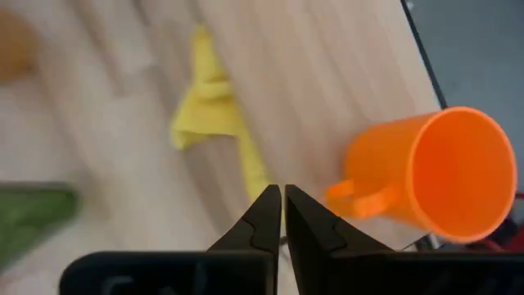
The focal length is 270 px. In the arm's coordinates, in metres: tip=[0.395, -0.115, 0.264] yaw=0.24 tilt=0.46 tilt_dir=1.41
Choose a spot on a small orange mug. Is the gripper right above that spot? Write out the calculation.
Small orange mug: pixel (433, 177)
Spot straight below the gripper: (230, 174)
Gap right in the picture: about 0.139 m
Gap up in the picture: about 0.003 m
Picture right, in the arm's axes = (cos(yaw), sin(yaw)) = (cos(0.24), sin(0.24)) = (0.971, 0.238)
Picture up, in the arm's axes = (-sin(yaw), cos(yaw)) = (-0.238, 0.971)
Move = gap right * picture right + gap up * picture up = 0.139 * (0.971, 0.238) + 0.003 * (-0.238, 0.971) = (0.134, 0.036) m
Goal = tip + move = (0.395, -0.115) + (0.134, 0.036) = (0.529, -0.079) m
Distance to move = sqrt(0.134^2 + 0.036^2) = 0.139 m
Lined up (within 0.02 m)? 0.139 >= 0.02, so no
